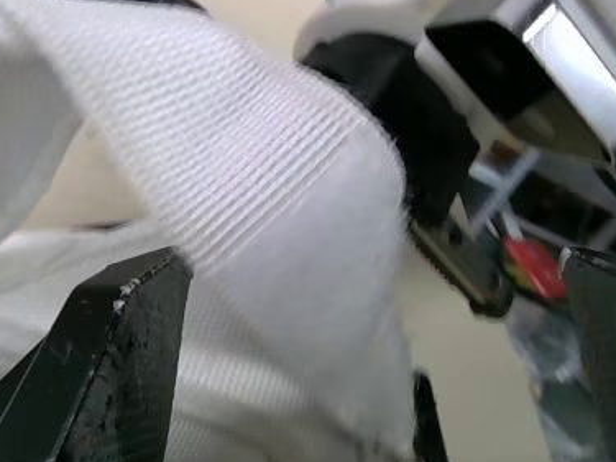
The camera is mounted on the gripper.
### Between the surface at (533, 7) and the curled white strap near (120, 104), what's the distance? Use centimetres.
8

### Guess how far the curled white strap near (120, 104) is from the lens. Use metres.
0.08

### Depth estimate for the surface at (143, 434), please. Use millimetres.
77

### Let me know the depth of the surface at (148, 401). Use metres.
0.08

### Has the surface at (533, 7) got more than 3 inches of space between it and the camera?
yes

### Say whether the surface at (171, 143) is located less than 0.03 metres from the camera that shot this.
no

